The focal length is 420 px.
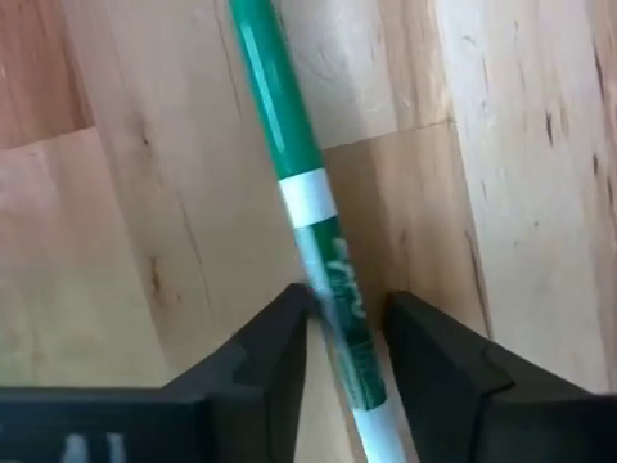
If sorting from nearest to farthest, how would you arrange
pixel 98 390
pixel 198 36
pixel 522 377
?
pixel 98 390
pixel 522 377
pixel 198 36

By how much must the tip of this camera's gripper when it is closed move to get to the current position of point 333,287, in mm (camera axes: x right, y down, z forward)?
(-7, -9, -25)

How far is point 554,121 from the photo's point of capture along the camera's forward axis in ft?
0.296

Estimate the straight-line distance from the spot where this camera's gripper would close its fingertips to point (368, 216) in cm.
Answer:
2.8

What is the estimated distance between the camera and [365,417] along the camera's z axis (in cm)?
8.7

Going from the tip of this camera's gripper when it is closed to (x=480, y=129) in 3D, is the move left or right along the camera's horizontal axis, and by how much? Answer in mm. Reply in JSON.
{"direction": "right", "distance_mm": 25}

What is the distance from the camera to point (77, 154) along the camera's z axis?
3.61 inches

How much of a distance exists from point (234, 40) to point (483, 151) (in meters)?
0.058

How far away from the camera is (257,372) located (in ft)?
0.202

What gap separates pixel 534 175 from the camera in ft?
0.300

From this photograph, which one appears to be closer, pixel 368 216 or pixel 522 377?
pixel 522 377

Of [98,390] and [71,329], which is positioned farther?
[71,329]

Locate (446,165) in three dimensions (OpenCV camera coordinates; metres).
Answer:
(0.031, -0.015, 0.091)

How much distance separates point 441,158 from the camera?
0.300 feet

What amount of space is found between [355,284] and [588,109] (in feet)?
0.211

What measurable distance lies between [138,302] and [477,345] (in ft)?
0.238

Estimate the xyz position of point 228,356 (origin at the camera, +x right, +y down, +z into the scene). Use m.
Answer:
(-0.013, 0.020, 0.066)

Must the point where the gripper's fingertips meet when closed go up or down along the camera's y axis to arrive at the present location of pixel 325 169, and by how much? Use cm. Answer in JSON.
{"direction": "up", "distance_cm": 3.4}

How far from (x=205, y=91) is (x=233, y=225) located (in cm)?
2.8

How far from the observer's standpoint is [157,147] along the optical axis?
9.1cm

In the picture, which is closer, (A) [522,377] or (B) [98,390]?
(B) [98,390]

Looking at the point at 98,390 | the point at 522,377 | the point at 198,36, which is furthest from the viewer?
the point at 198,36

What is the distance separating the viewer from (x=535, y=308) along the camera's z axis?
95 mm

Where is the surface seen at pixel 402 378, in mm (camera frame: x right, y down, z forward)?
(21, 33, 92)

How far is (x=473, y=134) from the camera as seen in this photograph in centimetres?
9.1

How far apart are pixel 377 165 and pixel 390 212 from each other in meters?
0.011

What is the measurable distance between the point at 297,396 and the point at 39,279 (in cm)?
6.4
